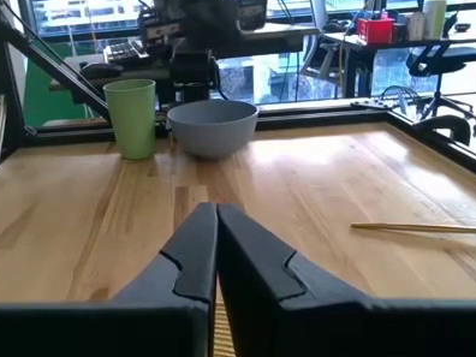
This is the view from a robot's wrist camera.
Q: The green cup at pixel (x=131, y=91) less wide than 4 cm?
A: no
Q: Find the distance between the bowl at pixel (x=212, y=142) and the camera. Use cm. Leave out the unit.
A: 61
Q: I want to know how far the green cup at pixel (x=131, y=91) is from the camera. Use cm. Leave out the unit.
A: 62
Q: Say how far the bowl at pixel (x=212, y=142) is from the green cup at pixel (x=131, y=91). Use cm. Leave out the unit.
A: 15
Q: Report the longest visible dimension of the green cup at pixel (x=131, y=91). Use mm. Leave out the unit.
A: 141
